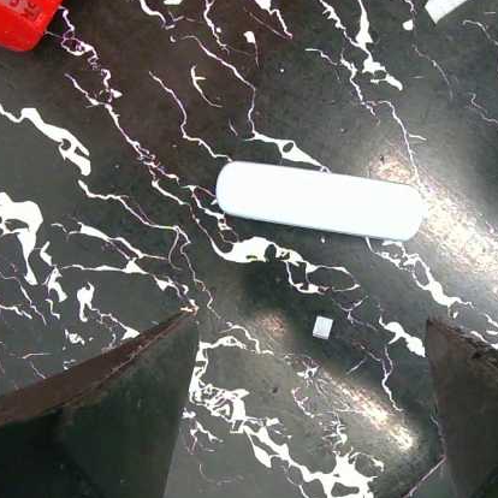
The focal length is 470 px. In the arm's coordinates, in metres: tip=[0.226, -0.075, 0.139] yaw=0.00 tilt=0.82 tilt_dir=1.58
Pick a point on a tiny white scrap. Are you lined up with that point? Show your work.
Tiny white scrap: pixel (321, 328)
Spot straight below the gripper: (313, 288)
Gap right in the picture ≈ 0.005 m
Gap up in the picture ≈ -0.024 m
Picture right, in the arm's axes = (cos(yaw), sin(yaw)) = (cos(0.00), sin(0.00)) = (1.000, 0.000)
Picture up, in the arm's axes = (-sin(yaw), cos(yaw)) = (0.000, 1.000)
Move = gap right × picture right + gap up × picture up = 0.005 × (1.000, 0.000) + (-0.024) × (0.000, 1.000) = (0.005, -0.024) m
New position = tip + move = (0.226, -0.075) + (0.005, -0.024) = (0.231, -0.099) m
Distance to move = √(0.005² + (-0.024)²) = 0.025 m
Lined up (within 0.02 m)? 0.025 ≥ 0.02, so no
